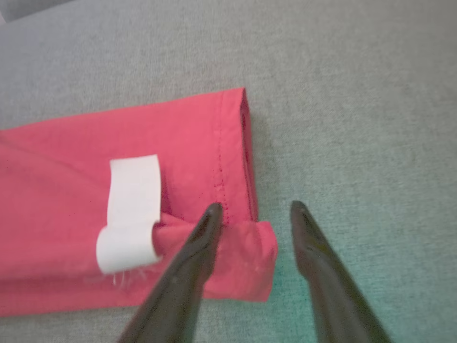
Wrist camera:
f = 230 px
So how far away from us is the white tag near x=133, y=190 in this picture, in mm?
Somewhere near 119 mm.
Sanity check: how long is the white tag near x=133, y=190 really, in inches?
close to 2.3 in
